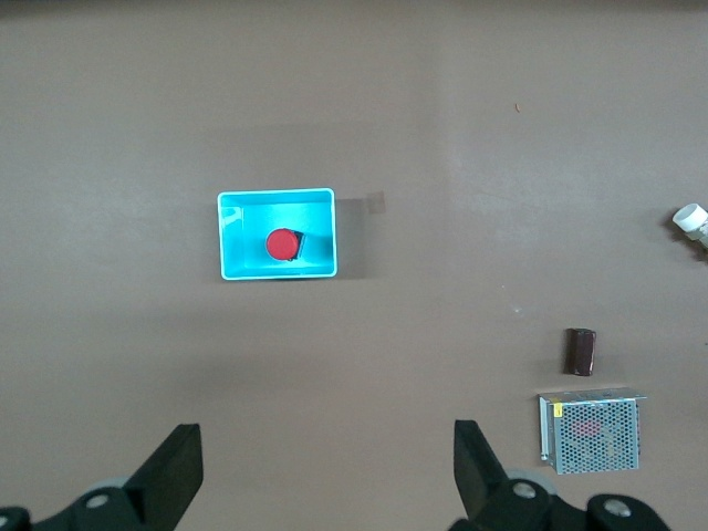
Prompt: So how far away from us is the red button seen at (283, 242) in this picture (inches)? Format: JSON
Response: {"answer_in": 20.4}

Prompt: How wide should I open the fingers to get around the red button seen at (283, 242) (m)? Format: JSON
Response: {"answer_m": 0.039}

